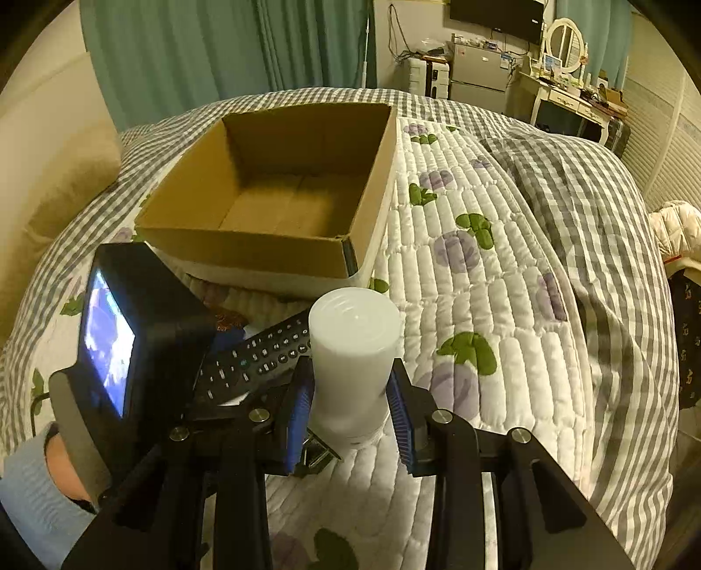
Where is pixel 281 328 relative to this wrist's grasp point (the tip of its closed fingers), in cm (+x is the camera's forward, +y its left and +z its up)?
(9.2, 5.9, 0.8)

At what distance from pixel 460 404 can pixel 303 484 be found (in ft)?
0.369

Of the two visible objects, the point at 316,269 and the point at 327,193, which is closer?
the point at 316,269

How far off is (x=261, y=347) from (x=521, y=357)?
191 mm

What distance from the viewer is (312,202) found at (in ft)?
1.033

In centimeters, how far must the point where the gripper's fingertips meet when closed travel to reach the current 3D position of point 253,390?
10.1

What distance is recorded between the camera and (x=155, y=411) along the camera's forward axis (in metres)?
0.068

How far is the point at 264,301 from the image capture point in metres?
0.273

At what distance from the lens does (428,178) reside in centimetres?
30.6

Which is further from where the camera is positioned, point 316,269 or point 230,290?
point 230,290

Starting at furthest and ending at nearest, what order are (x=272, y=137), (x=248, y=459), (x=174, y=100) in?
(x=174, y=100) > (x=272, y=137) > (x=248, y=459)

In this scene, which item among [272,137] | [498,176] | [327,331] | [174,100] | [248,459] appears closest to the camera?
[248,459]

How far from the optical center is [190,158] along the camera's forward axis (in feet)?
0.801

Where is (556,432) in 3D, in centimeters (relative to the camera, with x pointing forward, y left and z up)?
(9.7, -10.9, -7.3)

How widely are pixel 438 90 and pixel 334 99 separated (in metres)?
1.424

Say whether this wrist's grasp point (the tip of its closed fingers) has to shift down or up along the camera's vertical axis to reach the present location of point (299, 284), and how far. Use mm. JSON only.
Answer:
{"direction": "up", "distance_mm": 45}

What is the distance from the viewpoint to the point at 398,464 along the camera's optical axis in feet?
0.409

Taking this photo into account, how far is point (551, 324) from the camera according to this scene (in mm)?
138

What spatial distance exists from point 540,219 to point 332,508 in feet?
0.888

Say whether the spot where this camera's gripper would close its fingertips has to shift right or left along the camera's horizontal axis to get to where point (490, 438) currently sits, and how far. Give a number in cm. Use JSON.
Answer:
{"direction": "right", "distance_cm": 4.2}

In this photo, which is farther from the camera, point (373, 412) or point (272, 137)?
point (272, 137)

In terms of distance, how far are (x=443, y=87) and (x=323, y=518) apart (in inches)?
79.29

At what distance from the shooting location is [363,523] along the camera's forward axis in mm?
101

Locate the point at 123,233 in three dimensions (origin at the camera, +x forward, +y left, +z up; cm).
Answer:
(28.2, 32.8, 8.9)

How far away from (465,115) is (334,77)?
193.3 centimetres

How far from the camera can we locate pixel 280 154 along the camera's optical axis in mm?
310

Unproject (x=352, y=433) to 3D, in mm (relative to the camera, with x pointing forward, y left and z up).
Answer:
(118, -1, -67)
